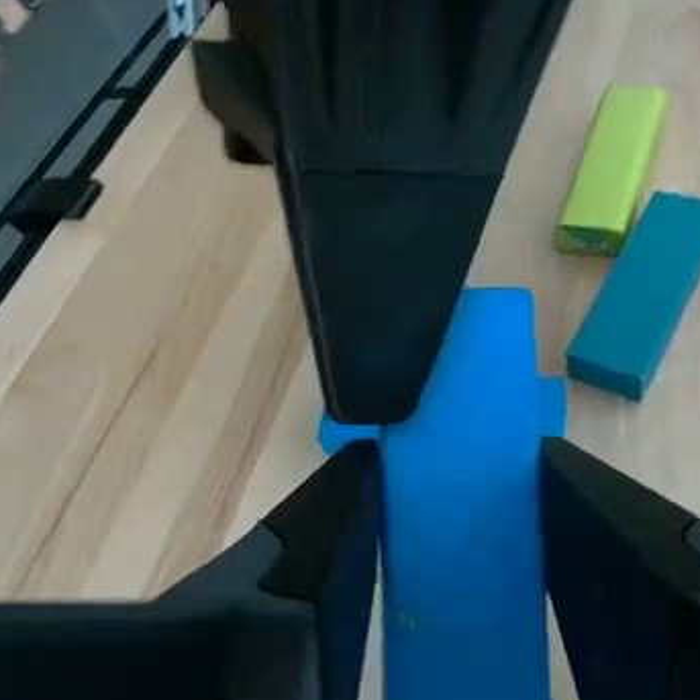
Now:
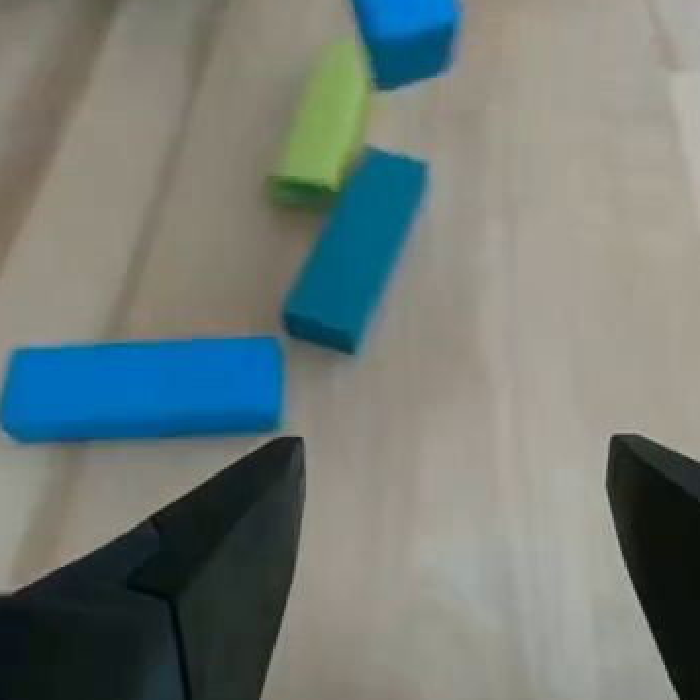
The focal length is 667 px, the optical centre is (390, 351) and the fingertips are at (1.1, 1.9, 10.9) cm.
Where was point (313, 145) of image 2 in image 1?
[599, 195]
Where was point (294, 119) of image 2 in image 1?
[581, 170]
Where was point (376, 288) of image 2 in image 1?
[663, 334]
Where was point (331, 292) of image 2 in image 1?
[616, 336]
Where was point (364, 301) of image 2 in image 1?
[650, 346]
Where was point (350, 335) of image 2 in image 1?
[635, 380]
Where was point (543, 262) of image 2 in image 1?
out of view
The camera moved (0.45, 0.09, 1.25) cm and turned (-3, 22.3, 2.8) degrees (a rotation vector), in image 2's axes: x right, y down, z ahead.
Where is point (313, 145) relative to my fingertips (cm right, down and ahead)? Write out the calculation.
Match in image 1: (599, 195)
Lens distortion: small, but the point shifts too little to triangulate reliably
Depth by eye ≈ 23.0 cm
Right of the camera = (x − centre x) × depth / focal length = (313 − 390) × 23.0 / 667 = -2.7 cm
Down from the camera = (y − centre y) × depth / focal length = (145 − 351) × 23.0 / 667 = -7.1 cm
Offset = (right, down, depth) − fingertips = (-2.7, -7.1, 23.0) − (1.1, 1.9, 10.9) = (-3.8, -9.0, 12.1) cm
Is that point where the fingertips would close? no
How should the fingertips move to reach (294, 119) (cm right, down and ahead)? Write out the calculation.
Match in image 1: (581, 170)
Lens distortion: small, but the point shifts too little to triangulate reliably
Depth by eye ≈ 23.7 cm
Right of the camera = (x − centre x) × depth / focal length = (294 − 390) × 23.7 / 667 = -3.4 cm
Down from the camera = (y − centre y) × depth / focal length = (119 − 351) × 23.7 / 667 = -8.2 cm
Offset = (right, down, depth) − fingertips = (-3.4, -8.2, 23.7) − (1.1, 1.9, 10.9) = (-4.5, -10.1, 12.8) cm
Is that point where the fingertips would close? no
